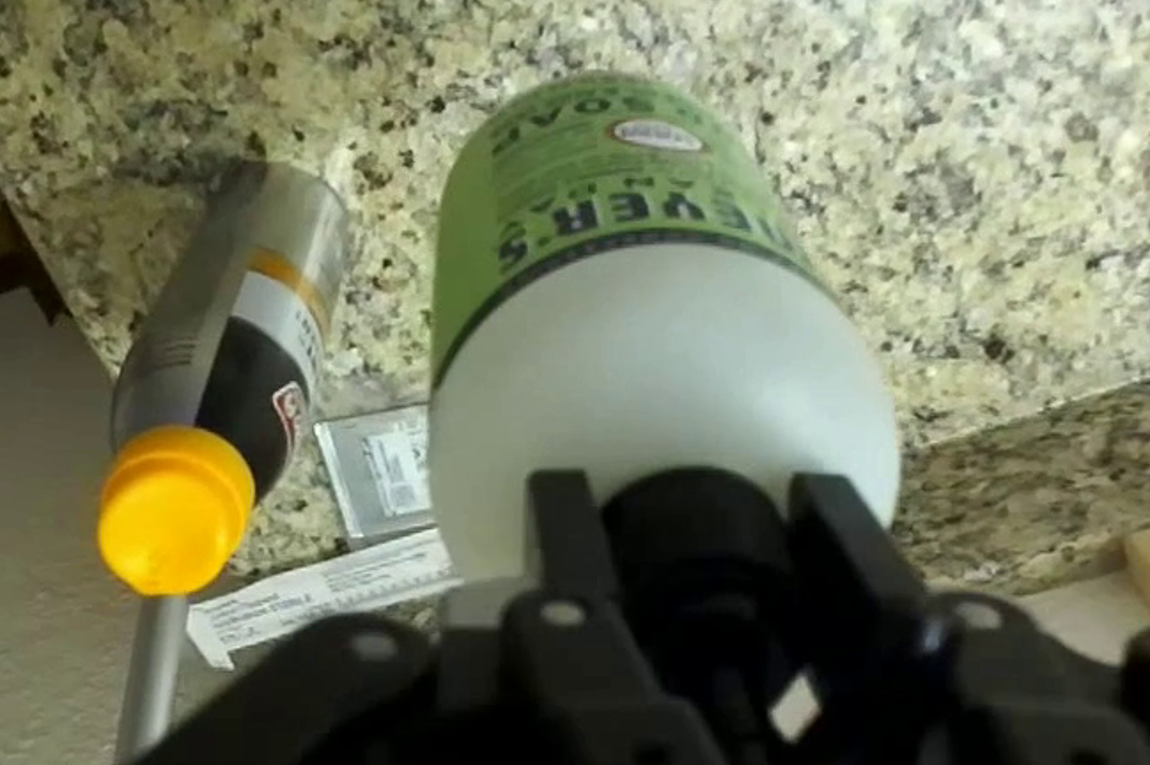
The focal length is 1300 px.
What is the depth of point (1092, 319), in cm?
47.8
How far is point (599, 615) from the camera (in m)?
0.128
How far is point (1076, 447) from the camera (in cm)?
47.4
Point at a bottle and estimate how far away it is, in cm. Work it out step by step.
Pixel: (222, 365)
Edges: (134, 339), (309, 426)
Apparent size = sqrt((309 - 134)**2 + (426 - 339)**2) = 195 px
Real size ~ 5.2 cm
Distance = focal length * real size / apparent size = 1300 * 5.2 / 195 = 34.7 cm
